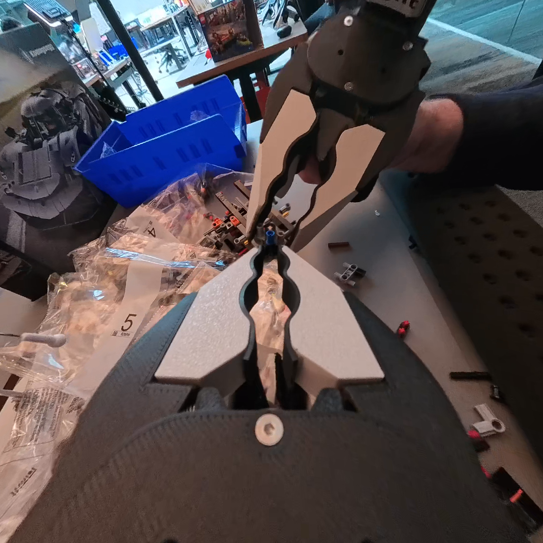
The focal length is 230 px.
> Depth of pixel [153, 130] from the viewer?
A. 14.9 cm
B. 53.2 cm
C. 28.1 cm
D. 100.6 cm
B
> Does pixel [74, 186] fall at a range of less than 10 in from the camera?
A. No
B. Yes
A
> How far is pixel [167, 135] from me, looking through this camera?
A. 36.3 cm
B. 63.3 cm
A
